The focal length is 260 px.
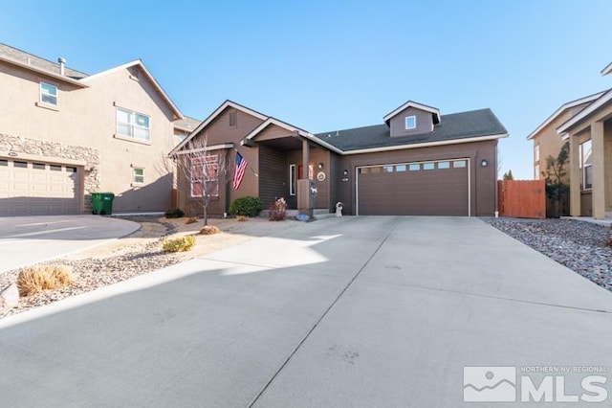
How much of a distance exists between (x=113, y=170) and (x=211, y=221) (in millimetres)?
7851

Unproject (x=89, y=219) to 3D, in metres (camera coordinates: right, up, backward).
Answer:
(-9.36, -0.68, -11.06)

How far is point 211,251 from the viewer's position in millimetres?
5453

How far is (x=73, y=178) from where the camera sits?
1320 cm

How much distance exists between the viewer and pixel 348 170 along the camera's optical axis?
14398mm

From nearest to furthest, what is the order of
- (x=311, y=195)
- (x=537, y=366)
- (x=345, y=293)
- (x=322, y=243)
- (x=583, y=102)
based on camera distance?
(x=537, y=366), (x=345, y=293), (x=322, y=243), (x=311, y=195), (x=583, y=102)

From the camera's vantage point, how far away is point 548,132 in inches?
632

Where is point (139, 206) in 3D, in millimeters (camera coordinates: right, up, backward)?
(-10070, -144, -15453)

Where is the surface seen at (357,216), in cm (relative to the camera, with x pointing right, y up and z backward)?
(256, -65, -1283)

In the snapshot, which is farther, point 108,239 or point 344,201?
point 344,201

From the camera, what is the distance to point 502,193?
11.6 meters

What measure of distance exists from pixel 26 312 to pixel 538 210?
15.7m

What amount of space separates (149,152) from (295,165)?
376 inches

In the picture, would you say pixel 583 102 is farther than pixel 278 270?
Yes

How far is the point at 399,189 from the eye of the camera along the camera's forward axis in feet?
43.6

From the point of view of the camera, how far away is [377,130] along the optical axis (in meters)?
16.3

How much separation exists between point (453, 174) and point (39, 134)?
1960 cm

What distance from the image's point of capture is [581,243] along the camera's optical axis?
5.93 m

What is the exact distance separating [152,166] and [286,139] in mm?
9815

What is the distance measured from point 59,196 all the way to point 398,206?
16981mm

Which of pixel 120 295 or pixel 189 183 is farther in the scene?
pixel 189 183

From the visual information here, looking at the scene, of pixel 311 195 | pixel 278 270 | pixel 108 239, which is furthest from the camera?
pixel 311 195

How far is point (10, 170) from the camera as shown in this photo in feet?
36.7
